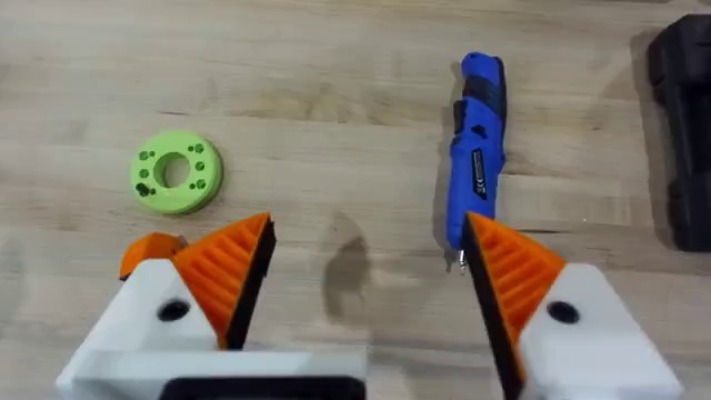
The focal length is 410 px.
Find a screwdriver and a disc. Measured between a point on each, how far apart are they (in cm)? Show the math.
Screwdriver: at (476, 140), depth: about 39.4 cm
Disc: at (176, 172), depth: about 43.3 cm
Offset across the image: about 31.0 cm
Depth offset = 43.3 - 39.4 = 3.9 cm
Total distance = sqrt(offset across the image^2 + depth offset^2) = sqrt(31.0^2 + 3.9^2) = 31.2 cm
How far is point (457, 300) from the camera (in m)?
0.405
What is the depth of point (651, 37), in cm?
45.2
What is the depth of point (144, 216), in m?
0.427
